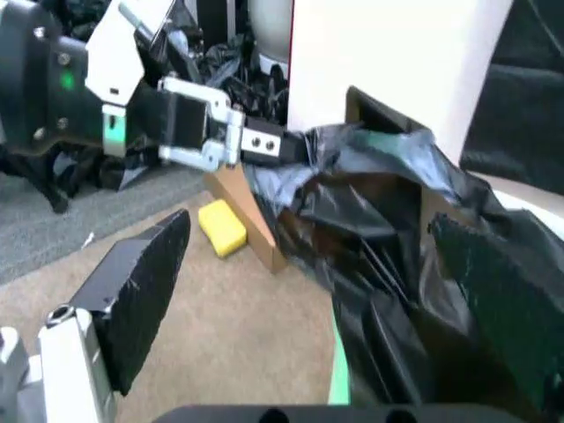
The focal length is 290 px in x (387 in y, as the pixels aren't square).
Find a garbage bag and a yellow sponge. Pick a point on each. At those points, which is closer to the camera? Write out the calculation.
Garbage bag: at (515, 134), depth ~ 38.7 cm
Yellow sponge: at (220, 224), depth ~ 62.1 cm
Comparison: 38.7 < 62.1
Closer to the camera: garbage bag
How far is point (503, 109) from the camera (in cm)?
38.3
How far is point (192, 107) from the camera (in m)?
0.181
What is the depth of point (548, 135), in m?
0.369
